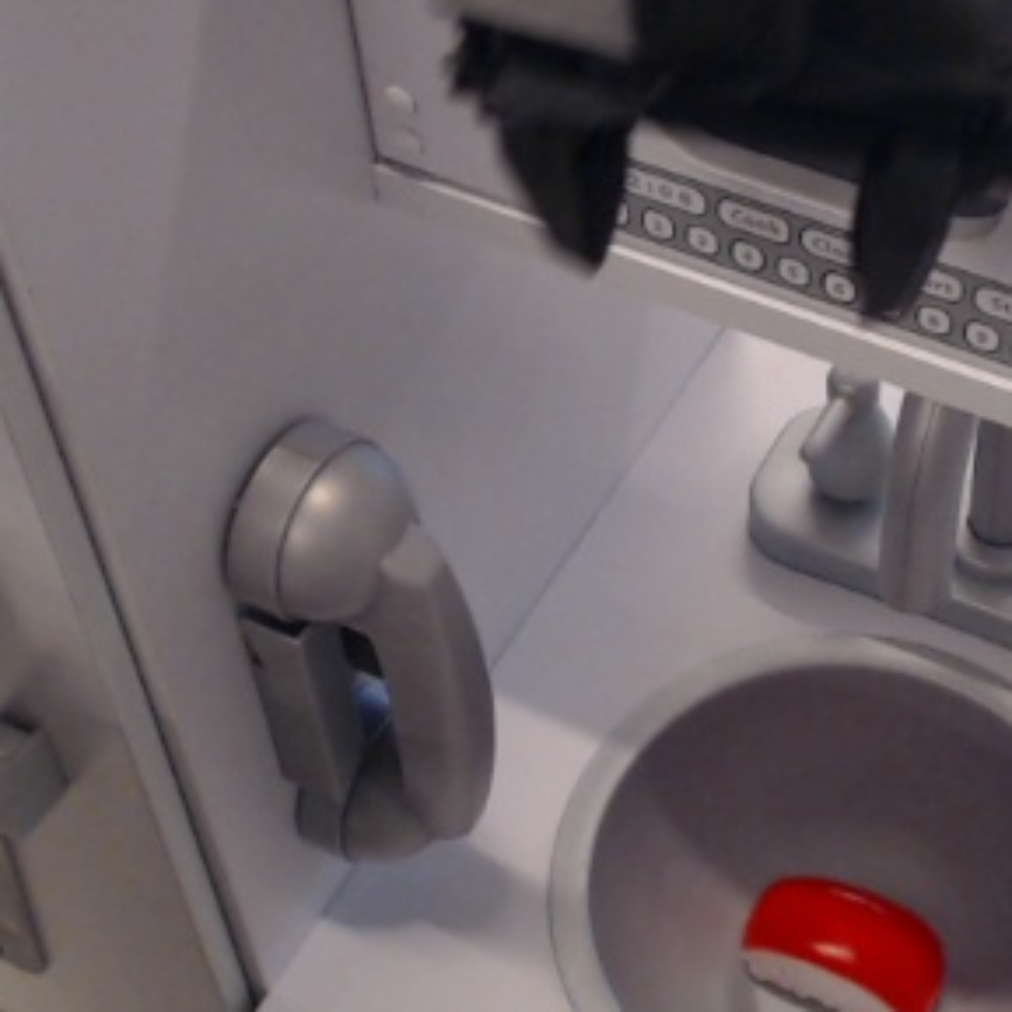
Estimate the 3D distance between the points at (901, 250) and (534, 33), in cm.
7.4
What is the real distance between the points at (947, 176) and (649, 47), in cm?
5.4
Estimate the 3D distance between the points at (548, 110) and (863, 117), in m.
0.05
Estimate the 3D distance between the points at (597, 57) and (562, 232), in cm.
3.8
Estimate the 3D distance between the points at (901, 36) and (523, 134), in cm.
6.8
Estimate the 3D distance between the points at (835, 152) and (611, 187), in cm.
5.6
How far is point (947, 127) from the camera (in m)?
0.35
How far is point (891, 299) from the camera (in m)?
0.39
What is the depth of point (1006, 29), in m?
0.35
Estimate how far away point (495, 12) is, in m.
0.35
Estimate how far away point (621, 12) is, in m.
0.35
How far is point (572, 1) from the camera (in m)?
0.35
